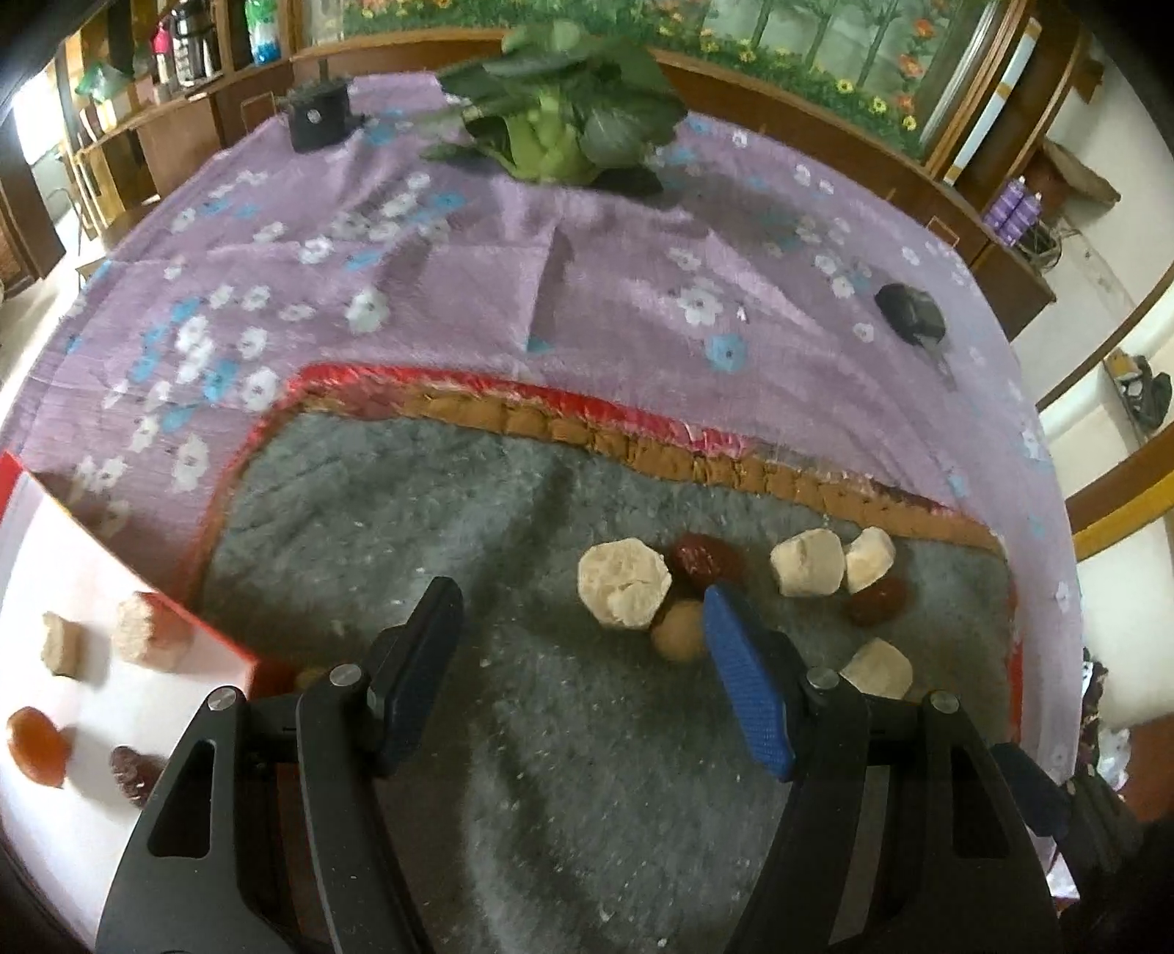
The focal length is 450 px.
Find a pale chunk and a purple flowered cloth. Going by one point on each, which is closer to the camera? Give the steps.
Pale chunk: pixel (624, 584), depth ≈ 12.9 cm
Purple flowered cloth: pixel (514, 265), depth ≈ 20.8 cm
Depths: 12.9 < 20.8
Closer: pale chunk
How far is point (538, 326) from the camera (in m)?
0.190
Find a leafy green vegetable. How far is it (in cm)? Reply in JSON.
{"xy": [566, 125], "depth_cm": 20.5}
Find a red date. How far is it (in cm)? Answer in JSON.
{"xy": [705, 555], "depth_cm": 13.9}
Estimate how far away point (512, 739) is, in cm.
11.9
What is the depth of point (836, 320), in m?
0.243
